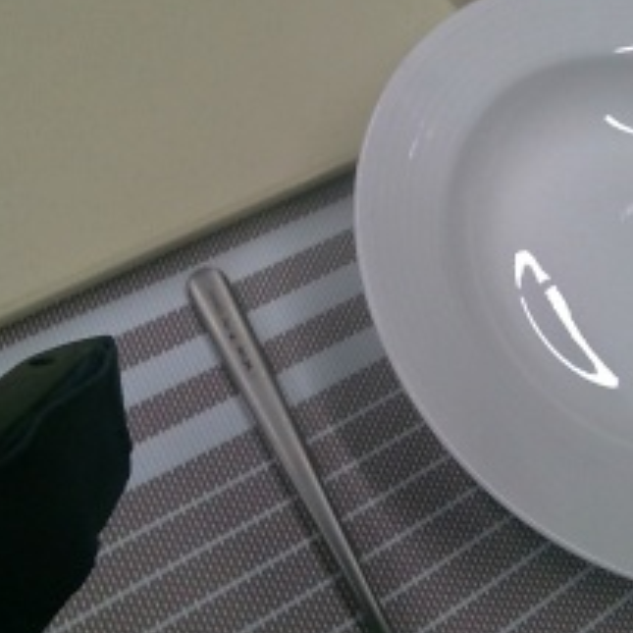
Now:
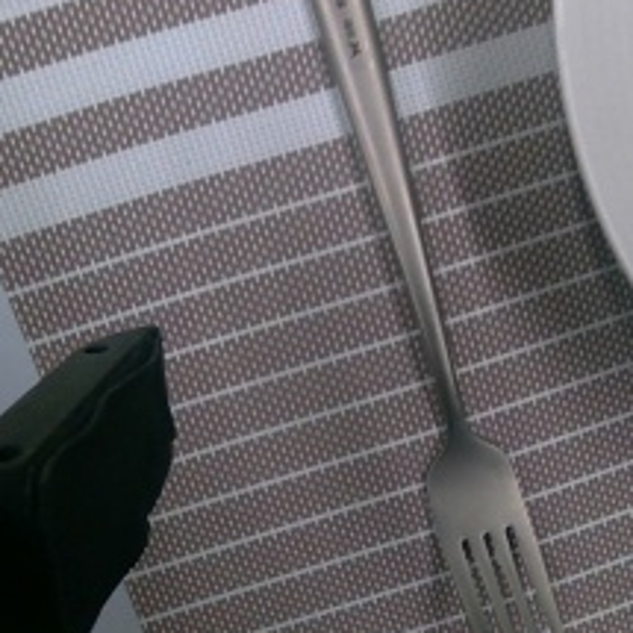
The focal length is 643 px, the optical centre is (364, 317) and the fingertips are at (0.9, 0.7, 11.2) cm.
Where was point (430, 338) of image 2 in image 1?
[350, 575]
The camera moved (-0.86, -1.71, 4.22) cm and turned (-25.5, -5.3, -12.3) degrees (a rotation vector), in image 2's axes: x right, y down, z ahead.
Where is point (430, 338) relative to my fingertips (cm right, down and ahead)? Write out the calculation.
Same point in image 1: (350, 575)
Lens distortion: small
Corrected for the turn = (350, 575) rotated by (25.5, 5.3, 12.3) degrees = (388, 276)
Parallax in y = 276 - 338 = -62 px
Pixels from centre = 276 - 317 = -41 px
Depth = (focal length × move down - pixels from centre × move ahead) / parallax = (643 × (-1.71) - (-41) × 4.22) / (-62) = (-1099.53 - (-173.02)) / (-62) = -926.51 / (-62) = 14.9 cm
Right of the camera = (x - centre x) × depth / focal length = (430 - 364) × 14.9 / 643 = 1.5 cm
Down from the camera = (y - centre y) × depth / focal length = (338 - 317) × 14.9 / 643 = 0.5 cm
From the fingertips = (right, down, depth) - fingertips = (1.5, 0.5, 14.9) - (0.9, 0.7, 11.2) = (0.6, -0.2, 3.7) cm
Between the fingers? no
